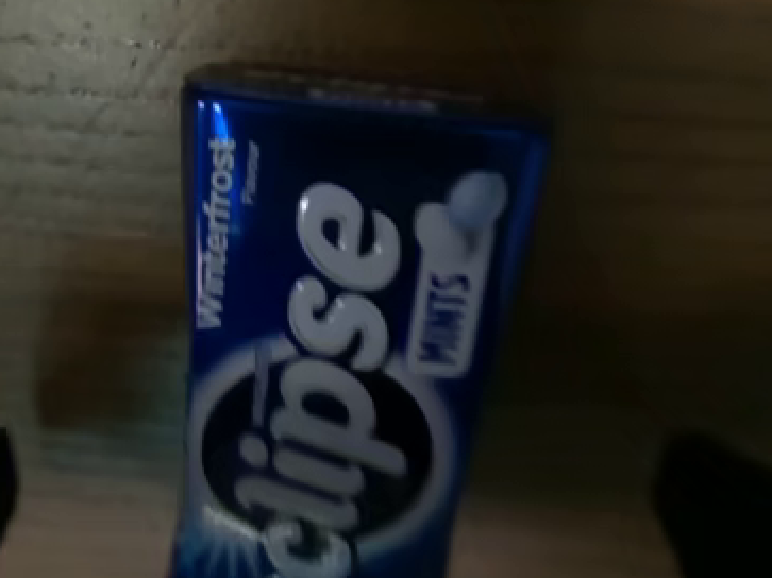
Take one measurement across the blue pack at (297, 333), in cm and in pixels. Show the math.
True size ≈ 3.1 cm
Opposite edges: (191, 330), (495, 339)
Size in the image = √((495 - 191)² + (339 - 330)²) = 304 px
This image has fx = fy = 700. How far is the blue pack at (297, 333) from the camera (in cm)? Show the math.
Distance from the camera = focal length × true size / size in the image = 700 × 3.1 / 304 = 7.1 cm
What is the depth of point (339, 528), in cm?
7.7
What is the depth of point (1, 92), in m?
0.090
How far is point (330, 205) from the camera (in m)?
0.068
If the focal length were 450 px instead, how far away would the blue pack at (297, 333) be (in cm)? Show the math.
Distance from the camera = focal length × true size / size in the image = 450 × 3.1 / 304 = 4.6 cm
